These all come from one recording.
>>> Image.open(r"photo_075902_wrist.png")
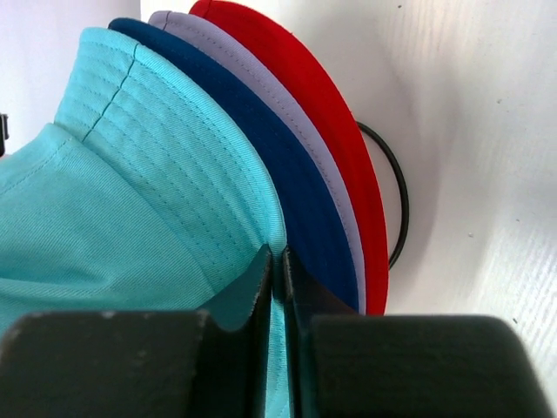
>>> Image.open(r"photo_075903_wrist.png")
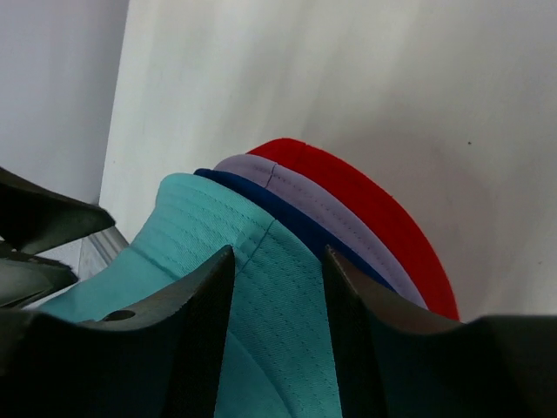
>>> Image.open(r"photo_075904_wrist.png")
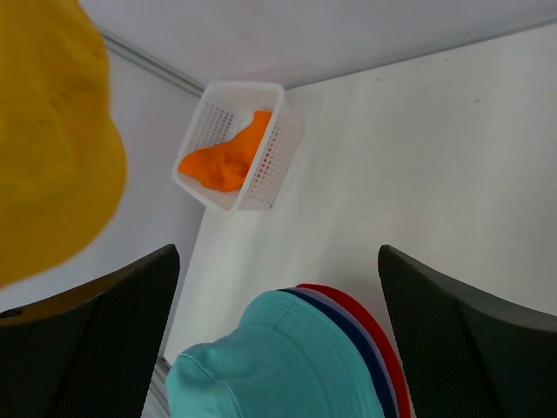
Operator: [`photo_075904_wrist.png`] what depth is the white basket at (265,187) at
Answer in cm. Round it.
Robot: 65
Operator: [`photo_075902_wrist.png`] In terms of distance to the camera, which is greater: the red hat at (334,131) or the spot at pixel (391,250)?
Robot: spot at pixel (391,250)
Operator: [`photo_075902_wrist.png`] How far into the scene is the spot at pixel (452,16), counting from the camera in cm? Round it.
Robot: 20
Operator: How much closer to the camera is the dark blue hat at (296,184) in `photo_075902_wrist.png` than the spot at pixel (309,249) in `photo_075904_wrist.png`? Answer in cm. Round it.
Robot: 46
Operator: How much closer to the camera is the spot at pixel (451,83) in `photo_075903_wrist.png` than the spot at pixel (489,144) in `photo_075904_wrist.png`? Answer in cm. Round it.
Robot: 17
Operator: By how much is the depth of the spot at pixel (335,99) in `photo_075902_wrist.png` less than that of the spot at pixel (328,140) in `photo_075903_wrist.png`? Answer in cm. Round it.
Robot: 18
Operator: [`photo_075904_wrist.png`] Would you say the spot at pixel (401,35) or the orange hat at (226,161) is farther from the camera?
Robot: orange hat at (226,161)
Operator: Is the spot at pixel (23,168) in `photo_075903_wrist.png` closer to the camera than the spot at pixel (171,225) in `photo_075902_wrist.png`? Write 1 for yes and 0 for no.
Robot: 0
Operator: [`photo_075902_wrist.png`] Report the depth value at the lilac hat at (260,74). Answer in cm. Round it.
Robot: 14
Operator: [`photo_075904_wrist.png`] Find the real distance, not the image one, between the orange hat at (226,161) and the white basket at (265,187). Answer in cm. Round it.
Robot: 17
